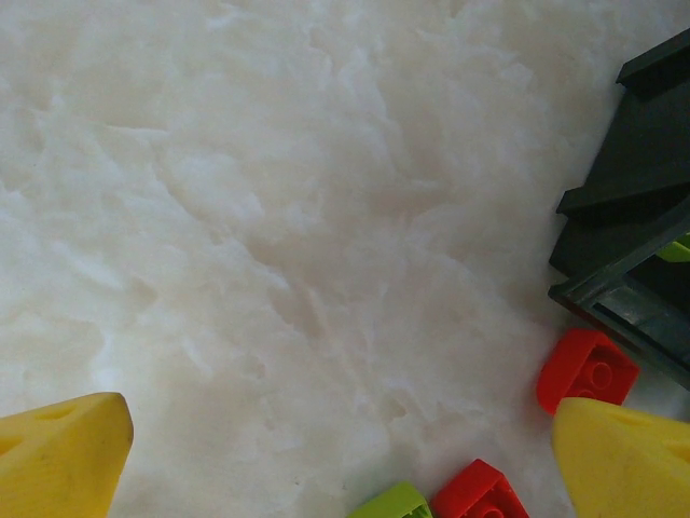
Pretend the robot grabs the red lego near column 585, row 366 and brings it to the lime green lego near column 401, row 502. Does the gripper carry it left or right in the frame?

left

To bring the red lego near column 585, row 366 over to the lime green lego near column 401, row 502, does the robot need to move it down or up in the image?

down

